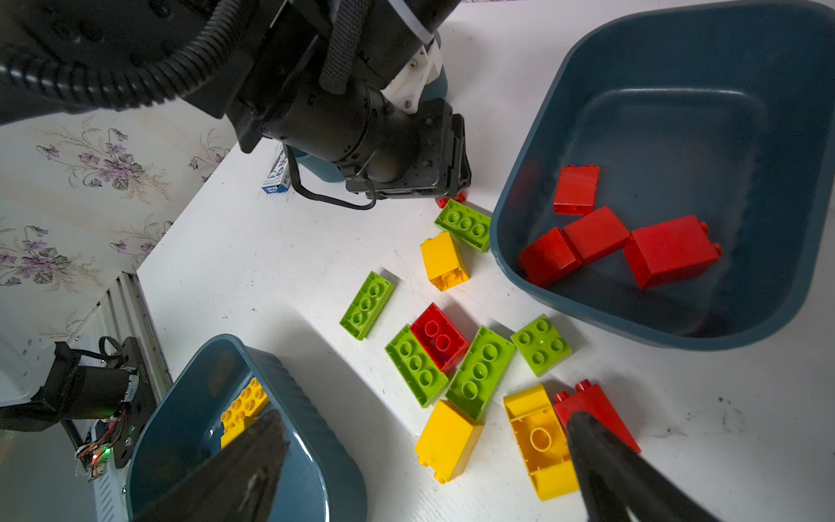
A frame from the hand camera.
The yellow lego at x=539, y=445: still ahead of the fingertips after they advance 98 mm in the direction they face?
no
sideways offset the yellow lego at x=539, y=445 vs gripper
80 mm right
